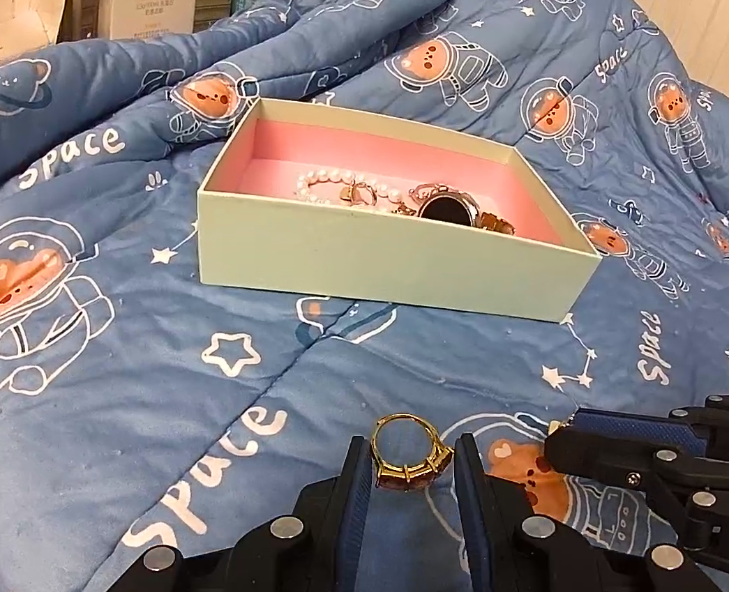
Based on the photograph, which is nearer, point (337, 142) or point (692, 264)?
point (337, 142)

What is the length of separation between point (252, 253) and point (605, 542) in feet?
0.62

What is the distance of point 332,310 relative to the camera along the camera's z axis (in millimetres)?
200

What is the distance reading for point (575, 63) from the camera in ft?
1.22

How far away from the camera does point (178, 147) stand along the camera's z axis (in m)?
0.29

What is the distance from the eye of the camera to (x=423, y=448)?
14.7 centimetres

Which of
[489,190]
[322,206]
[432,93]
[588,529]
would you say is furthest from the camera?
[432,93]

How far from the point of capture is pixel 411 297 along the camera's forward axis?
0.21 meters

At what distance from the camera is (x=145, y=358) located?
5.94 inches

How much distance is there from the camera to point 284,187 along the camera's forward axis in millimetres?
281

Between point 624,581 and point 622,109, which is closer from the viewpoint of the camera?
point 624,581

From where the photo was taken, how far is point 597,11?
363mm

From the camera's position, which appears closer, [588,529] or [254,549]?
[254,549]

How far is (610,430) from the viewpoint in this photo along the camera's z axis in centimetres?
13.9

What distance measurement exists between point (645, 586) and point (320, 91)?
404mm

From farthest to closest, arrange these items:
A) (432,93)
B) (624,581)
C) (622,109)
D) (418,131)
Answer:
(622,109)
(432,93)
(418,131)
(624,581)

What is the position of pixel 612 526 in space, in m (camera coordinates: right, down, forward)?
(0.096, 0.090, 0.129)

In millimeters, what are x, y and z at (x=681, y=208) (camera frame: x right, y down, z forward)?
(388, -121, 419)

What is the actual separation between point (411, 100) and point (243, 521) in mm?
362

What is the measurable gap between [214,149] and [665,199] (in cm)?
49.1

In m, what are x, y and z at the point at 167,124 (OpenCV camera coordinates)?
(-0.138, -0.120, 0.257)

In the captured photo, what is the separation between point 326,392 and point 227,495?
57 mm

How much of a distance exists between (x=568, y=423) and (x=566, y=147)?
350 millimetres
